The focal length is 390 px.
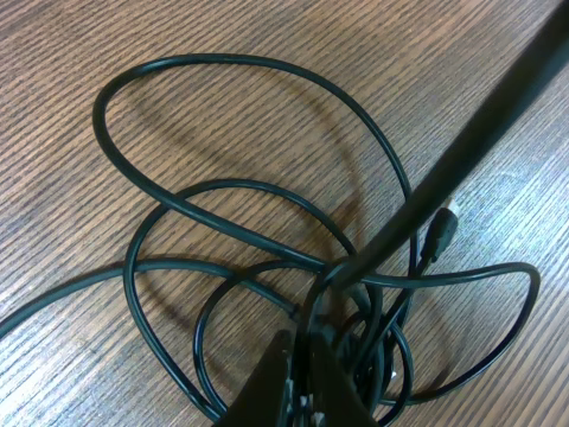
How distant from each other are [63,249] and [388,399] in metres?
0.140

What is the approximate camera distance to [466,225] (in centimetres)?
18.3

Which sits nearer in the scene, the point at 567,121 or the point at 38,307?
the point at 38,307

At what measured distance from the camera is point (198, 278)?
14.4 centimetres

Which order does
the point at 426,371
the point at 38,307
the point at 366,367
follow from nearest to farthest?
the point at 38,307
the point at 366,367
the point at 426,371

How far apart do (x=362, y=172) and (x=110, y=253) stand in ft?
0.339

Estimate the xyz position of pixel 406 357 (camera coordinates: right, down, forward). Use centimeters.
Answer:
(5.2, 6.2, 16.2)

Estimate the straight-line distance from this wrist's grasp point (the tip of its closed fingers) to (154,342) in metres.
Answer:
0.064

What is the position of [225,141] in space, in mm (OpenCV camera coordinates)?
(-22, -27, 148)

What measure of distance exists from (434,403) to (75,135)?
18.6cm

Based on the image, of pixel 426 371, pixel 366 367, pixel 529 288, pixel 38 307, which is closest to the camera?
pixel 38 307

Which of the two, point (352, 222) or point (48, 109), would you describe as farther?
point (352, 222)

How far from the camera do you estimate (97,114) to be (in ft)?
0.433

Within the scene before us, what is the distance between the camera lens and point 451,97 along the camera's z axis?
182mm

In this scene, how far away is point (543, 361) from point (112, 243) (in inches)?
8.64

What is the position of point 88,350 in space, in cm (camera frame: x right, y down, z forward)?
(-6.6, 4.6, 13.2)

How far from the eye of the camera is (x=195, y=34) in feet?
0.477

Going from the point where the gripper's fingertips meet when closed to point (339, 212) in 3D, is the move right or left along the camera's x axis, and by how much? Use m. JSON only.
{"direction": "right", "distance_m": 0.019}

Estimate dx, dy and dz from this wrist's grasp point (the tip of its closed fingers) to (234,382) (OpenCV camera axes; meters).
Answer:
(-0.023, 0.030, 0.052)

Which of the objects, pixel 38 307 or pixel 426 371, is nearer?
pixel 38 307

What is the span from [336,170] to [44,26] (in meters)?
0.115

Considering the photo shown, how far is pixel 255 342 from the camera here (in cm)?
15.0

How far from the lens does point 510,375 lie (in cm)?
19.0

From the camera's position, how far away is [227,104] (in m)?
0.148

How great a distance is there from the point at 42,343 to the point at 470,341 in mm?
179

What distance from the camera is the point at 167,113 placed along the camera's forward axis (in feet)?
0.465

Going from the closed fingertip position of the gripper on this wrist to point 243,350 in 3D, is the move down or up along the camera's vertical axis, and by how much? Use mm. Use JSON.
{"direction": "down", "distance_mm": 19}
